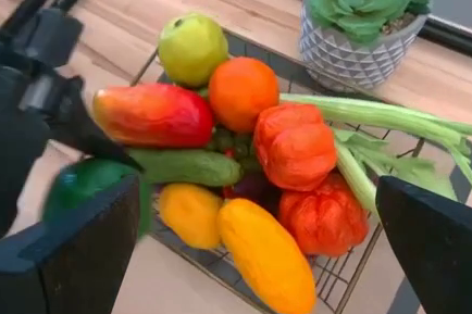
Q: If a tool must reach the yellow-green apple from the side facing the leek, is that right or left, from the camera's view?
A: right
Q: Of left or right, which half of the picture contains the green succulent?
A: right
Q: In the camera image, which way should you move to go from the green succulent toward the yellow-green apple, right or left?
A: left
Q: If the gripper slid straight sideways into the leek, which side of the leek, as the camera sees it, would take the hit, left or right?
A: left
